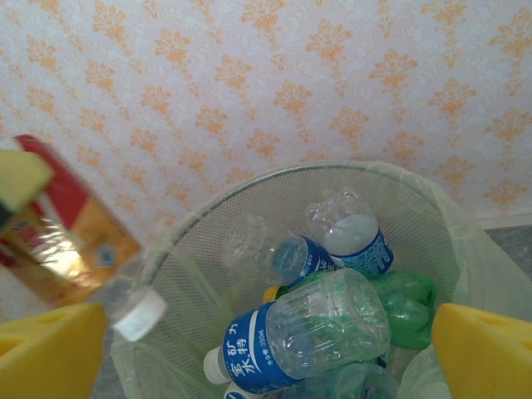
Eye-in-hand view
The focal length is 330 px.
Question: which way from the gripper is the green bottle near [407, 293] in the image, left or right?
[a] left [b] right
Answer: [b]

Question: Down or up in the picture: which way must the green bottle near [407, 293] go to end up at the blue label near [253, 370]?
[a] up [b] down
Answer: [b]

Question: Is the blue label near [253, 370] positioned left of the gripper?
[a] Yes [b] No
Answer: [a]

